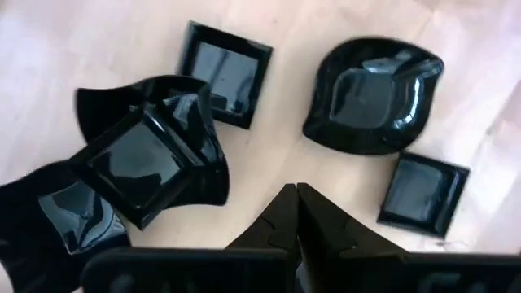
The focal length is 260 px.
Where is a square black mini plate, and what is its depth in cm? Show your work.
Location: (225, 59)
Edge pixels: (179, 63), (261, 88)
Apparent span = sqrt((261 - 179)^2 + (88 - 63)^2) = 86 px
Real span: about 6.3 cm
Depth = focal length * real span / apparent span = 260 * 6.3 / 86 = 19.0 cm
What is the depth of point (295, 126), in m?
0.211
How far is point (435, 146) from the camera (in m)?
0.218
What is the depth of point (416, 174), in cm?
20.9
